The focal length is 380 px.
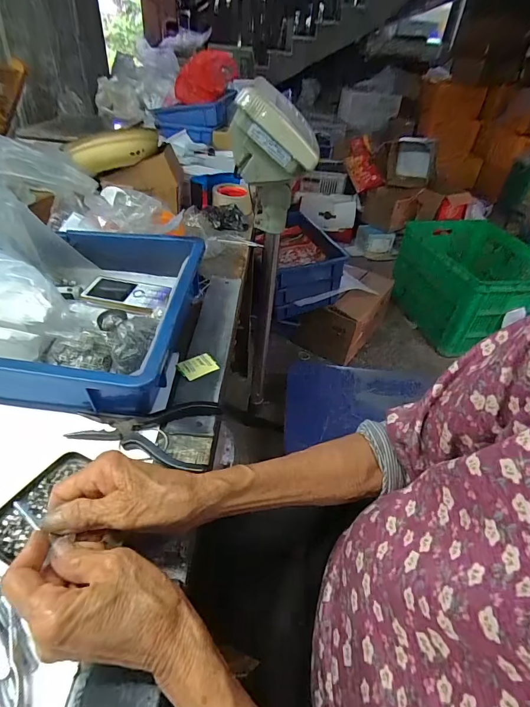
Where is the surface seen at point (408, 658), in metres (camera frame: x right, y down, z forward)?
(0.085, 0.182, 0.224)

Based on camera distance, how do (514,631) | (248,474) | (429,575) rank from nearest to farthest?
1. (514,631)
2. (429,575)
3. (248,474)

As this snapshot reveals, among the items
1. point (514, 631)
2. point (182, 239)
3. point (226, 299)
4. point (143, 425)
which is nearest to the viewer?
point (514, 631)

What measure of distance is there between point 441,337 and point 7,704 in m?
1.82

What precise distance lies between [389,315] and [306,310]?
1.980ft

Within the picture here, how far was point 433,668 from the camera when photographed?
21.0cm

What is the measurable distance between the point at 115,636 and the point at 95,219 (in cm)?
61.7

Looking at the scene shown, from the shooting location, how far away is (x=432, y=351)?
1725 millimetres

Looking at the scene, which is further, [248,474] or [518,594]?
[248,474]

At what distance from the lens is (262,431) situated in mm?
1293

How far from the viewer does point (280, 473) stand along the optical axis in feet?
1.03

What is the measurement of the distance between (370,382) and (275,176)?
32.71 inches

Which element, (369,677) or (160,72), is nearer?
(369,677)

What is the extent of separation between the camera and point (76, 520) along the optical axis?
0.828 ft

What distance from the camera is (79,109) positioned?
1.59 m

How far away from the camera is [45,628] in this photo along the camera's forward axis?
0.19 meters

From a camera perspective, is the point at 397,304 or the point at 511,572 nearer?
the point at 511,572

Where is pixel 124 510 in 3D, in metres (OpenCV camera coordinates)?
(-0.092, 0.103, 0.247)

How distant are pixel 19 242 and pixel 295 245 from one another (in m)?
1.17

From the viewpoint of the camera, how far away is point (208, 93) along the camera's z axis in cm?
176.5

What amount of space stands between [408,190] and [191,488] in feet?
8.87

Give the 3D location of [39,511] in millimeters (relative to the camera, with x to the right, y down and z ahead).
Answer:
(-194, 137, 325)

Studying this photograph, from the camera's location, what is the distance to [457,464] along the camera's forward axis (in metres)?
0.24
